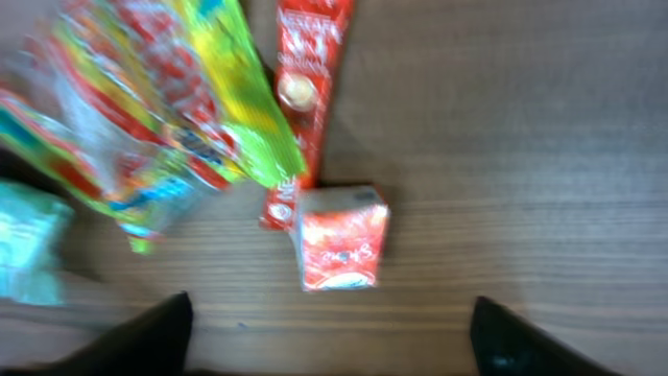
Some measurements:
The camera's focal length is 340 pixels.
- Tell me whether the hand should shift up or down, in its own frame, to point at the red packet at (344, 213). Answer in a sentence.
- In the end effector's frame, the vertical direction toward the red packet at (344, 213) is down.
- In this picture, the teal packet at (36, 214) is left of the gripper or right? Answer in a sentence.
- The side of the gripper that the teal packet at (36, 214) is on is the left.
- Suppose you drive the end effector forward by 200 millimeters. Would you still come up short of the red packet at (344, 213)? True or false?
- False
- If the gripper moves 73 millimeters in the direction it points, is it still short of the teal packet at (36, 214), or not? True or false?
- True
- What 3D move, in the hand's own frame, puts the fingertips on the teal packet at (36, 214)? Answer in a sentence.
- Measured from the fingertips in the gripper's frame, the teal packet at (36, 214) lies 197 millimeters to the left, 38 millimeters down and 122 millimeters forward.
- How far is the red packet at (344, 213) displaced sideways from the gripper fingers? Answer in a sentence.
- Seen from the wrist camera, the red packet at (344, 213) is offset from the fingertips by 7 millimeters to the right.
